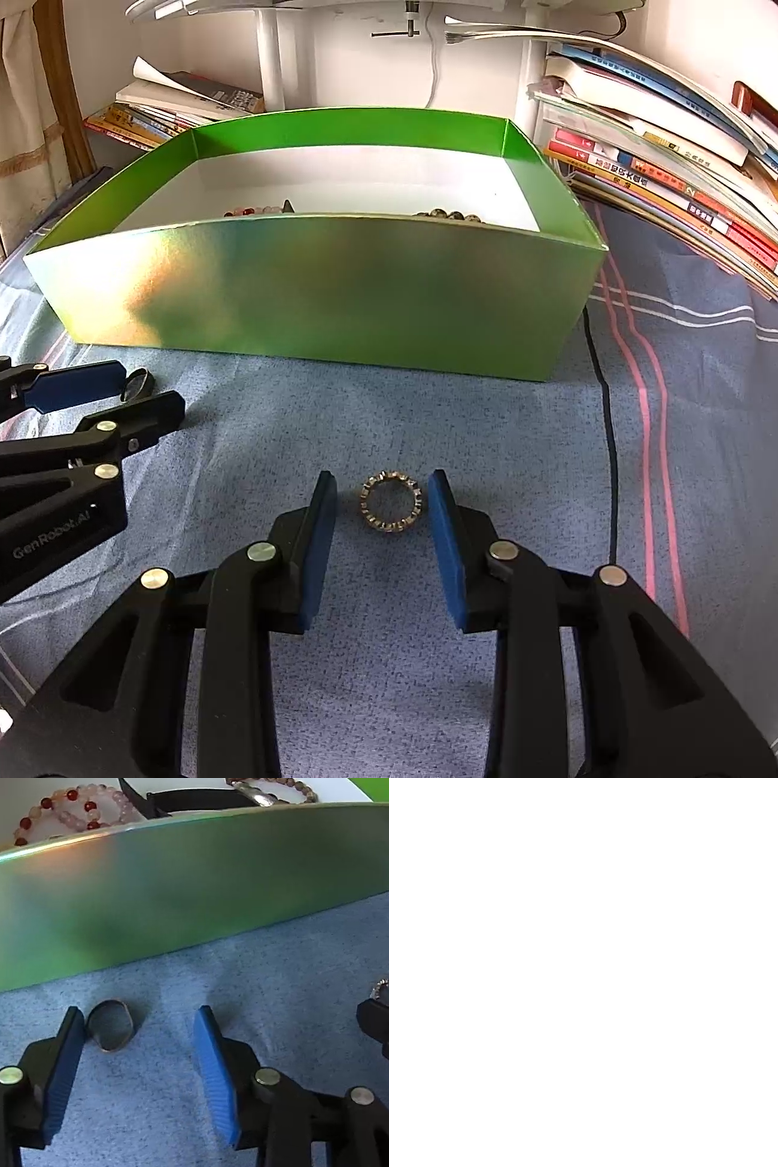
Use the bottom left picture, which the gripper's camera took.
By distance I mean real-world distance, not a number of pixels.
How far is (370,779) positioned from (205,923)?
16.6 cm

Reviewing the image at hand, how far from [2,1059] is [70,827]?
5.58 inches

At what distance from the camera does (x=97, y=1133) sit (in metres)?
0.110

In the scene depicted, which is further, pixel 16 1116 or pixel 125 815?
pixel 125 815

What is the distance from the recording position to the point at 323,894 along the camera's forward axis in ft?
0.514

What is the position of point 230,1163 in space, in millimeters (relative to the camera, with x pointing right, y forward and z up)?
(17, 112, -74)

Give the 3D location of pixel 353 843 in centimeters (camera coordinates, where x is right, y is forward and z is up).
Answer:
(7.3, 12.5, 5.4)

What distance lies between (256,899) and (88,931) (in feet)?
0.232

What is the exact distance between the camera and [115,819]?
18.2 centimetres

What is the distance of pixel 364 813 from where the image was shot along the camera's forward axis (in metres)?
0.109

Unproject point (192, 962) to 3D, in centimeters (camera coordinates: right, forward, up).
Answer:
(-0.1, 15.0, 0.4)

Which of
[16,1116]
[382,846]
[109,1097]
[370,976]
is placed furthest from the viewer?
[370,976]

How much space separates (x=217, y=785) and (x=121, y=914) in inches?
6.89

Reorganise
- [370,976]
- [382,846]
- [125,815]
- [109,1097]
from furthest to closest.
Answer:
[125,815]
[370,976]
[382,846]
[109,1097]

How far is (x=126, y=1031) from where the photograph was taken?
13.1 centimetres

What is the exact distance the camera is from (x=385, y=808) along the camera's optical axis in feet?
0.365

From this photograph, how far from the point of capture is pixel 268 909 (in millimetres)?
147

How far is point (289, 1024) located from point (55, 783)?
233 millimetres

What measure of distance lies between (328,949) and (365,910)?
0.156ft

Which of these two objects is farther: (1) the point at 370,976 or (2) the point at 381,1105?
(1) the point at 370,976

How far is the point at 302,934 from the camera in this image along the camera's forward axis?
167 millimetres

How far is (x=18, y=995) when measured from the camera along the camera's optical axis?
12.9 cm

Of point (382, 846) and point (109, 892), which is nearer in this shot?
point (109, 892)
